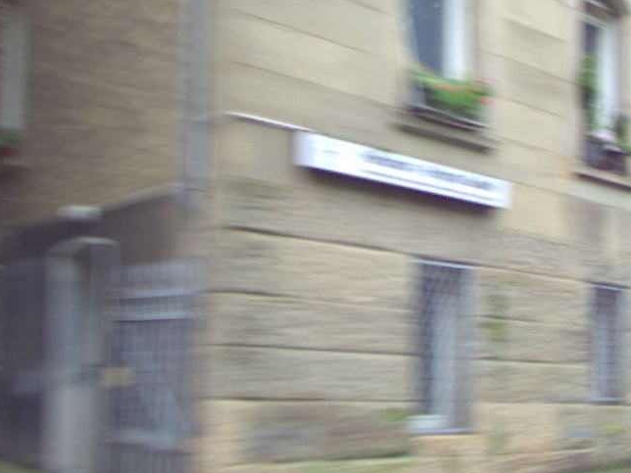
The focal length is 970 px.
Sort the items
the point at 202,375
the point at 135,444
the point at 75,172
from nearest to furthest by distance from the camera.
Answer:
1. the point at 202,375
2. the point at 135,444
3. the point at 75,172

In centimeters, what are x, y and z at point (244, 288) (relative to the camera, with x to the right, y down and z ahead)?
(-54, 38, 733)

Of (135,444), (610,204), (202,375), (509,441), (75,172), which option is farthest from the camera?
(610,204)

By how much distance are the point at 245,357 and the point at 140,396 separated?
1424mm

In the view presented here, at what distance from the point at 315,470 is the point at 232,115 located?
8.91 ft

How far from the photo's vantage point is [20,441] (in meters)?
10.0

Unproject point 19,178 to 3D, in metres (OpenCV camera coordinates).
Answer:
(-3.19, -0.59, 10.64)

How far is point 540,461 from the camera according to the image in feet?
30.3

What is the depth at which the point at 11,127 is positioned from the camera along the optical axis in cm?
1096

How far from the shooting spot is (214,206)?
24.8 feet

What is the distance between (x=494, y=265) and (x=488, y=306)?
15.3 inches

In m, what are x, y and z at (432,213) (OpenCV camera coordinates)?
(1.04, -0.19, 8.74)

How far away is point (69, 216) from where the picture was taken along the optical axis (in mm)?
9587

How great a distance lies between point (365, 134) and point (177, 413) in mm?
2747

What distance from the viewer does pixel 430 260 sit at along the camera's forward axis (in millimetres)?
8852

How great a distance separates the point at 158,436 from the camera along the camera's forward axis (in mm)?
7719

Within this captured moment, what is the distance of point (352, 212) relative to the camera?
811cm

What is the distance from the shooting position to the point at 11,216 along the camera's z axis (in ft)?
35.2

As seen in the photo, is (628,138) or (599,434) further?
(628,138)

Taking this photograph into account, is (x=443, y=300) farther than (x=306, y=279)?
Yes

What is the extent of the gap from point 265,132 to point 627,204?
4.93 meters

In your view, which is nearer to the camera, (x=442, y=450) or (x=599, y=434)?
(x=442, y=450)

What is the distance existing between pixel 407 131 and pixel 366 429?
2557 millimetres
